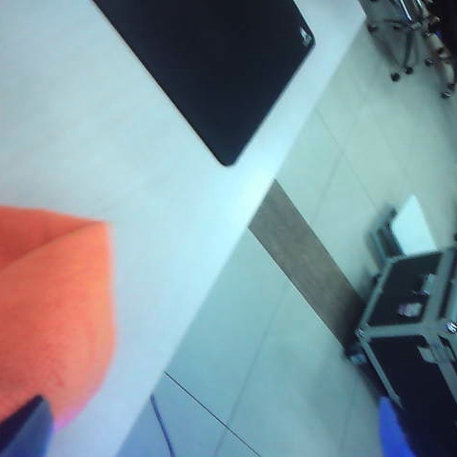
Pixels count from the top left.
so is the rag at pixel (x=23, y=315) left of the tool tip or what
(yes/no)
=> yes
I want to know how far the rag at pixel (x=23, y=315) is from the camera.
=> Estimated at 8.3 inches.
